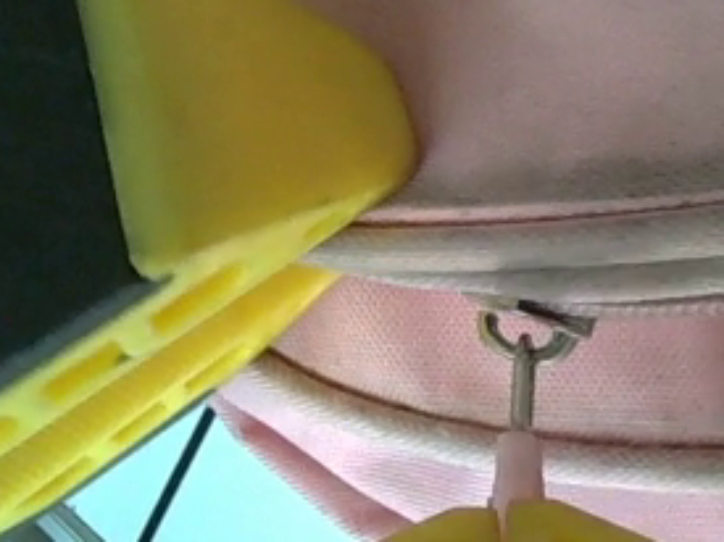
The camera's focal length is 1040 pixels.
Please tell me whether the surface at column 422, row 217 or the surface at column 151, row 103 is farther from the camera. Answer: surface at column 422, row 217
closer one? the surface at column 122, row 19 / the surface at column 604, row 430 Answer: surface at column 122, row 19
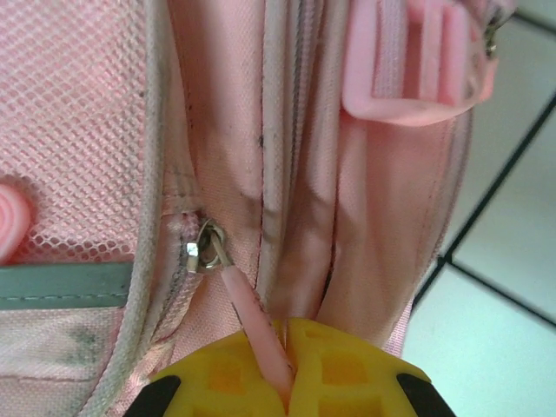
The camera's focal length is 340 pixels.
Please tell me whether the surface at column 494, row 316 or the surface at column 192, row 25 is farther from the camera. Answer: surface at column 494, row 316
